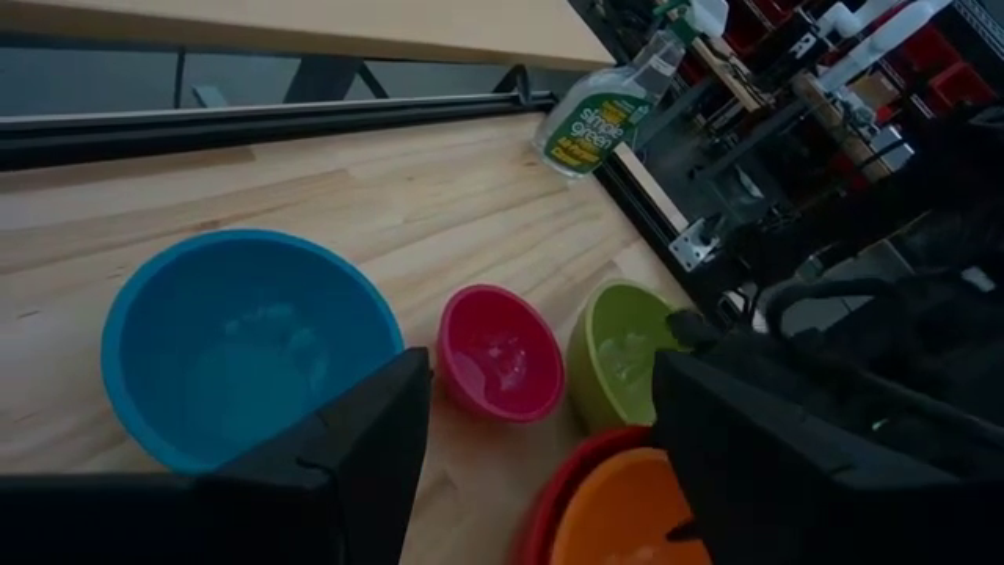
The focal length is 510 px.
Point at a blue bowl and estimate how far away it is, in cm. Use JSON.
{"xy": [253, 327], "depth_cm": 32.6}
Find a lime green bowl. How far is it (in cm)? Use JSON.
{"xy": [618, 335], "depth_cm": 53.7}
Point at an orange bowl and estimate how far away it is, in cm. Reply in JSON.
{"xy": [629, 507], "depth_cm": 34.8}
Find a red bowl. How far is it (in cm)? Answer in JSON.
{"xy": [499, 371], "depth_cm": 43.2}
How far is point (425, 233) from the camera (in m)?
0.488
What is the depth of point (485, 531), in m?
0.363
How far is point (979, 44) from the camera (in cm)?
276.6
